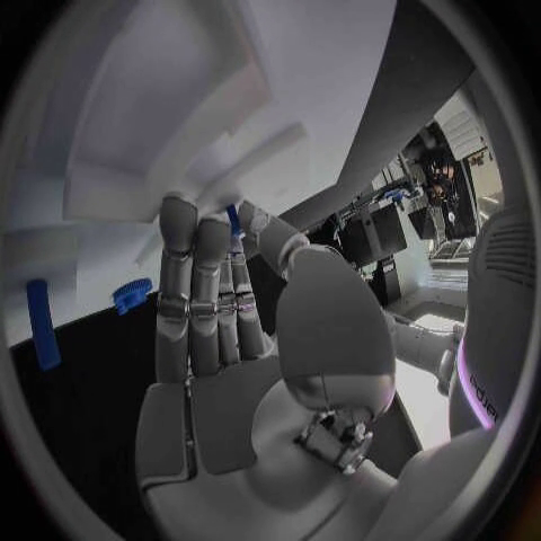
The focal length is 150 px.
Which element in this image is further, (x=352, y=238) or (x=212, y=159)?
(x=352, y=238)

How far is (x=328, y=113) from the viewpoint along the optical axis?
0.068 meters

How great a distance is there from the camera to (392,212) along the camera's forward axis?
858 millimetres

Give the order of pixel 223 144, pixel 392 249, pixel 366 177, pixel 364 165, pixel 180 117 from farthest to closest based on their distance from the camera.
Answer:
pixel 392 249 > pixel 366 177 > pixel 364 165 > pixel 223 144 > pixel 180 117

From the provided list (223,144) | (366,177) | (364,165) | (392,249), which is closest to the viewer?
(223,144)

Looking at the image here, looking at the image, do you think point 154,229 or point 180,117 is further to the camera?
point 154,229

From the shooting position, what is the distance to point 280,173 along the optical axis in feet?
0.363

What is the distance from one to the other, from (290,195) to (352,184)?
0.621ft

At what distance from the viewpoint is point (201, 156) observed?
6.2 centimetres

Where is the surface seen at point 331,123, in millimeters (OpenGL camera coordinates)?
(43, 78, -77)

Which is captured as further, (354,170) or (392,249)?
(392,249)

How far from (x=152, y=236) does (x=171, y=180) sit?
2.19 inches

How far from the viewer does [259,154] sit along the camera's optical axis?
8.1 centimetres

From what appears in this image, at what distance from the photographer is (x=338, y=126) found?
0.082 m

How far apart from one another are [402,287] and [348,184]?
11.868 feet

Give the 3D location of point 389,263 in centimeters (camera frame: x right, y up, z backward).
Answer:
(263.8, 11.9, -263.3)

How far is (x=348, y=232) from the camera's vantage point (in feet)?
3.644

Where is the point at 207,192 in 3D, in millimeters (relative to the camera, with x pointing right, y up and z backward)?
(-39, 41, -92)

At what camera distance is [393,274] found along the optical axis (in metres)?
2.587

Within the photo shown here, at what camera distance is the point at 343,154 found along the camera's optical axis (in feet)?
0.414

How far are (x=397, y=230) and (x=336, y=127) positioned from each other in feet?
3.973

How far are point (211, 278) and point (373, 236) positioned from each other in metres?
1.260

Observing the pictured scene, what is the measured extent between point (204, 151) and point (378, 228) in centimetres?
128.6
